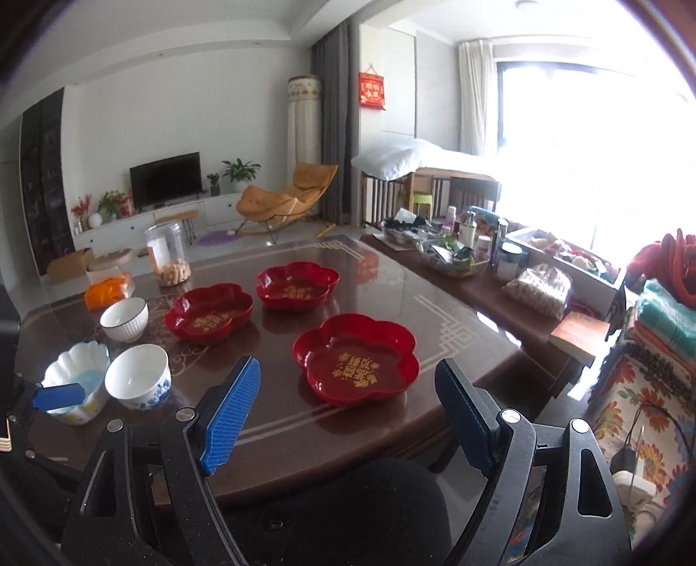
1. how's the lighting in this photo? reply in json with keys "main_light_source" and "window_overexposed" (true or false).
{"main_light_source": "daylight from the window", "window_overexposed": true}
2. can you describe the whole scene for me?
it's a bright living room seen through a wide-angle lens, with black and blue gripper jaws in the foreground. a shiny brown table holds three red flower-shaped trays, some white bowls and a clear jar, and there's a cluttered surface to the right. further back are a tan lounge chair, a tv, some plants and a big bright window.
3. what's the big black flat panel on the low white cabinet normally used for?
watching shows and videos
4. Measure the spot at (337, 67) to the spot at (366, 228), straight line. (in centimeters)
180
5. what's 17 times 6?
102
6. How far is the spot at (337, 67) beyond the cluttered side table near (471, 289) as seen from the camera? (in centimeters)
135
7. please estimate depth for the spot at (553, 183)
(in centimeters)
210
